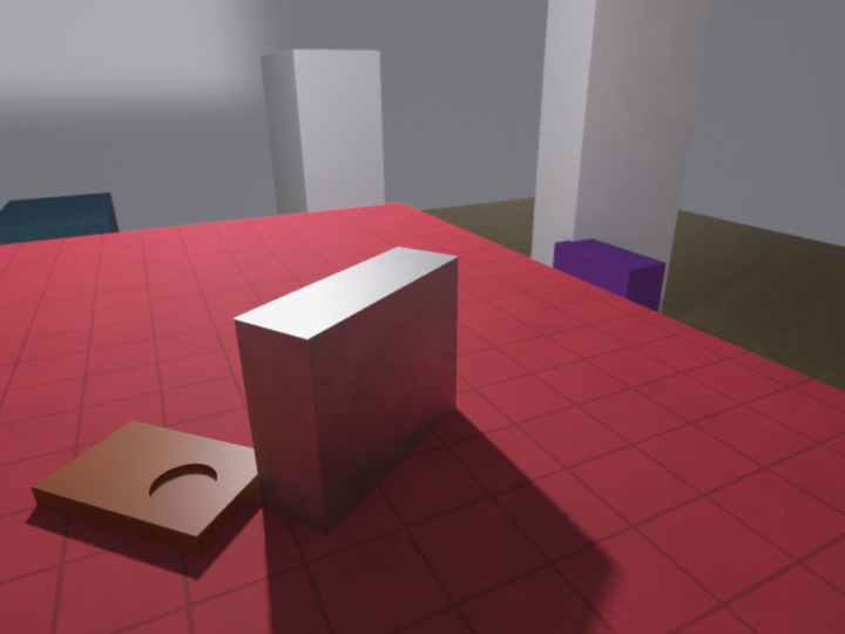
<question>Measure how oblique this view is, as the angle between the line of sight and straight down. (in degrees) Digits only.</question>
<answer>67</answer>
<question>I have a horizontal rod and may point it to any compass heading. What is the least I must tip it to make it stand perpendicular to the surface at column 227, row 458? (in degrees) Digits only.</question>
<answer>90</answer>
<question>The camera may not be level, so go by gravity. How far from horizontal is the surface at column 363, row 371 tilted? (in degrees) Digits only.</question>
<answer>90</answer>
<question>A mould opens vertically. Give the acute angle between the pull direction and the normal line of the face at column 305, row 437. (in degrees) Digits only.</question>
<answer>90</answer>
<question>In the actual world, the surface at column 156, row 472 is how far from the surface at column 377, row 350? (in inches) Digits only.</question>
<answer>6</answer>
